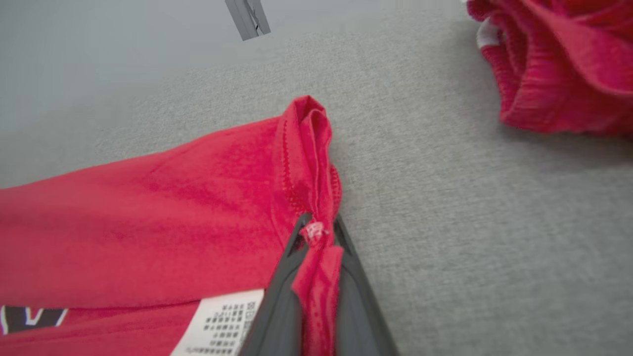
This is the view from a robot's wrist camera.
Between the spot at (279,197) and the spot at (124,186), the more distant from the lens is the spot at (124,186).
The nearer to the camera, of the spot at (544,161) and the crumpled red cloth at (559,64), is the crumpled red cloth at (559,64).
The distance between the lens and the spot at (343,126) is 5.4 inches.
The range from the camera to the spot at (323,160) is 4.1 inches.
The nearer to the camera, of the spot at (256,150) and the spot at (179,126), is the spot at (256,150).
